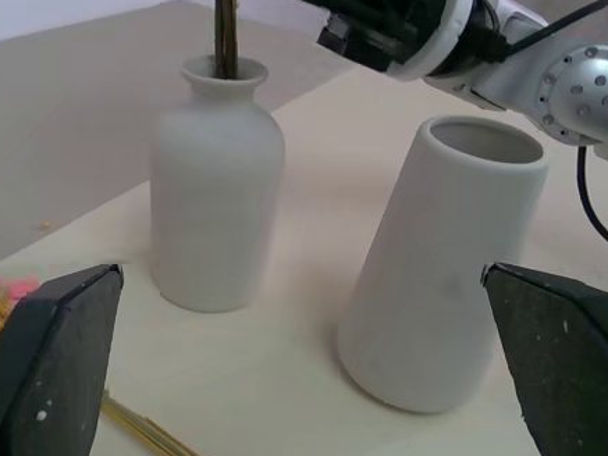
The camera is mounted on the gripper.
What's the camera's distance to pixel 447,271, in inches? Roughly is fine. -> around 9 in
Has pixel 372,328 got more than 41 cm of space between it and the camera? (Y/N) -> N
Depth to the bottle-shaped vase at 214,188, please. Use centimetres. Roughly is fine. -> around 28 cm
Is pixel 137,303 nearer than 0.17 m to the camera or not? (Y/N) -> N
